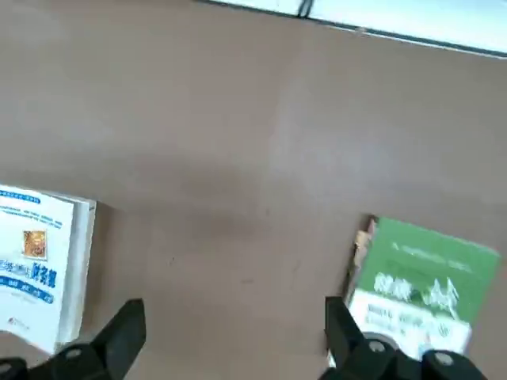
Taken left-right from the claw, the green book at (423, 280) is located 25 cm to the right.
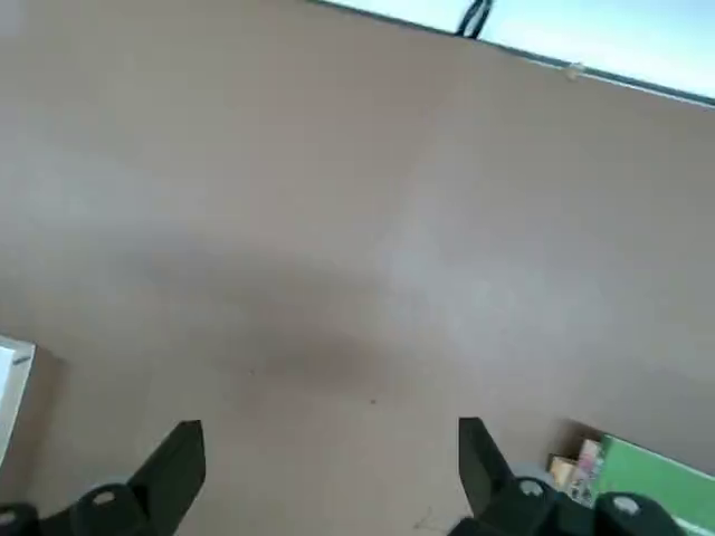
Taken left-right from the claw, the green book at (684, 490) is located 23 cm to the right.
